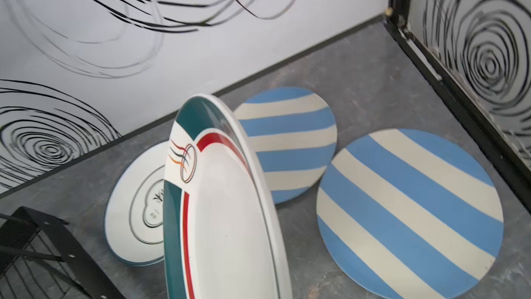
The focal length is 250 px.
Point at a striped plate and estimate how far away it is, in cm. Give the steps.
Pixel: (409, 205)
Opposite edges: (372, 292), (447, 141)
Size in pixels = sqrt((447 - 372)^2 + (292 - 141)^2) = 169 px
Physical size ≈ 20.0 cm
Depth = focal length * physical size / size in pixels = 250 * 20.0 / 169 = 29.6 cm
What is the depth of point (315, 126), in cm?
39.1
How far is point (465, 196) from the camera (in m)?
0.29
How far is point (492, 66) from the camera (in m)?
0.33
